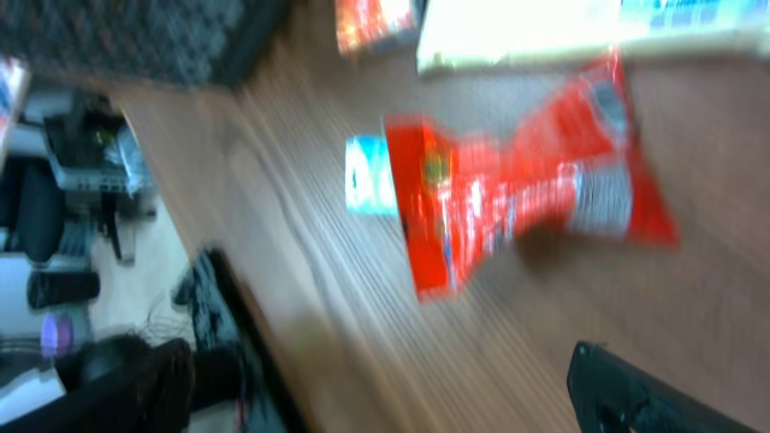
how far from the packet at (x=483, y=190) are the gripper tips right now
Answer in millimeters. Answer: Looks like 152 millimeters.
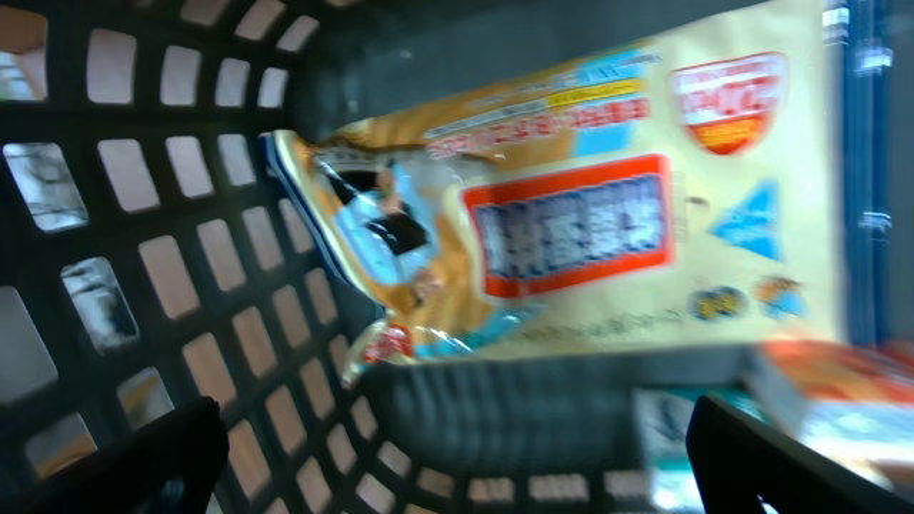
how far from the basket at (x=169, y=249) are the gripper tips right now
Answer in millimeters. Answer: Looks like 118 millimeters.
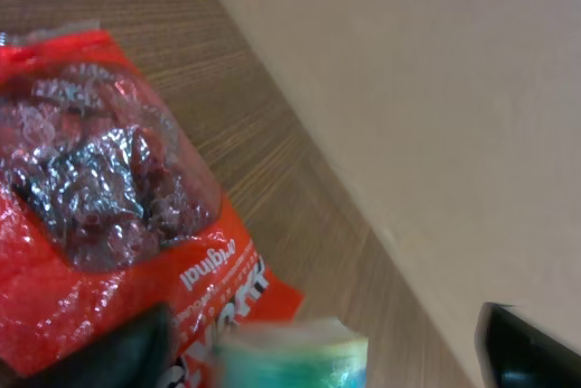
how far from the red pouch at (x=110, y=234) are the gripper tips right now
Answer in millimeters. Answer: Looks like 82 millimeters.
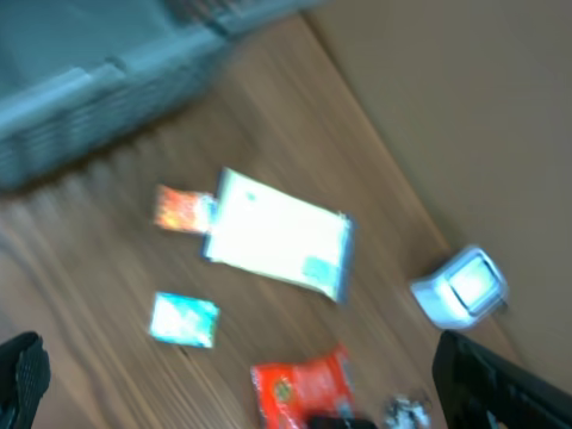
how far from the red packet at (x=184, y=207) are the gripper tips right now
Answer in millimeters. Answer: Looks like 428 millimeters.
